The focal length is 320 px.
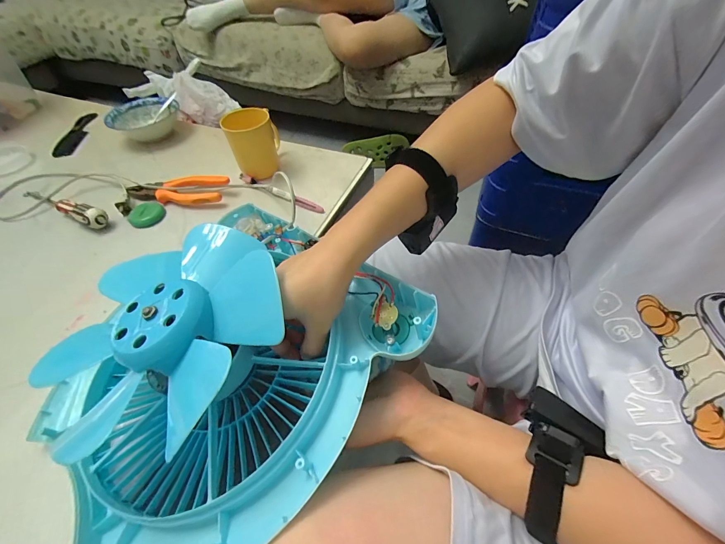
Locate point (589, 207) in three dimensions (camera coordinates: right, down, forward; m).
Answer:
(0.408, -0.116, 0.578)

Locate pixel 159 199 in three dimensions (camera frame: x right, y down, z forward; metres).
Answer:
(-0.370, -0.133, 0.585)

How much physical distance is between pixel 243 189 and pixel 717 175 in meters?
0.61

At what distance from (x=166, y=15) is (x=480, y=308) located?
1.80 metres

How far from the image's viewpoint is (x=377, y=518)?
0.23 meters

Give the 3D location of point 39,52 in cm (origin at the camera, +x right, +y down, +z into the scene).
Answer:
(-164.7, -111.7, 163.7)

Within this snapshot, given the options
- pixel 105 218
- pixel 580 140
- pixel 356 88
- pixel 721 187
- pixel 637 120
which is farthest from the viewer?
pixel 356 88

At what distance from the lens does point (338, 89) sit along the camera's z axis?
1302 mm

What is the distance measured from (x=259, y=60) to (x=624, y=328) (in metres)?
1.52

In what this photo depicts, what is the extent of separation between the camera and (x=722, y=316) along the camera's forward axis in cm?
21.4

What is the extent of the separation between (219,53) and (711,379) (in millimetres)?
1711

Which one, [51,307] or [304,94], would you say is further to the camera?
[304,94]

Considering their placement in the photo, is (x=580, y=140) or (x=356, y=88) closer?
(x=580, y=140)

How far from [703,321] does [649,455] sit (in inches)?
4.12

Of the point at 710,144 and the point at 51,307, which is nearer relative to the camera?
the point at 710,144

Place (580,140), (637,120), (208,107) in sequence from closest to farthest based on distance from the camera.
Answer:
1. (637,120)
2. (580,140)
3. (208,107)

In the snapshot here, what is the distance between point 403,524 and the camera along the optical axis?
22.9cm

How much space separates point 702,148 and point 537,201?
0.42 m

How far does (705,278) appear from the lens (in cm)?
21.8

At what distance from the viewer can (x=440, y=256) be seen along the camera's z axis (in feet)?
1.36

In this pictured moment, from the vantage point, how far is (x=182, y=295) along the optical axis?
0.923 feet

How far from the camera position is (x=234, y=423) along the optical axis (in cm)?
31.9

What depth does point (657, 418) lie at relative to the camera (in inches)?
9.52
